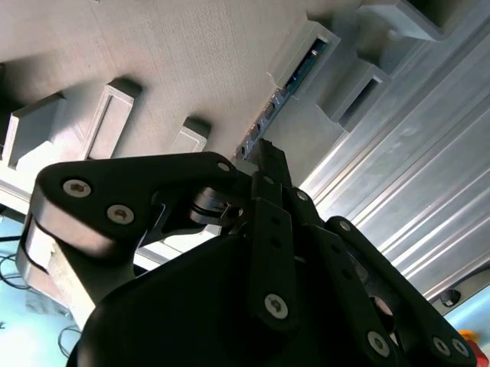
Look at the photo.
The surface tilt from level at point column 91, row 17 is 0°.
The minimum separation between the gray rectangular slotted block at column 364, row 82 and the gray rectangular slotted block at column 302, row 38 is 2.0 cm.
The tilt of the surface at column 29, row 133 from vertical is 3°.
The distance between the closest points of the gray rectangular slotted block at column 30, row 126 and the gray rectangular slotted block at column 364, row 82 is 15.2 cm.
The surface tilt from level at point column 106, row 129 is 3°.
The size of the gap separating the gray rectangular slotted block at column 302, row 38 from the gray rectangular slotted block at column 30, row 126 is 12.3 cm.
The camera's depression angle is 59°.
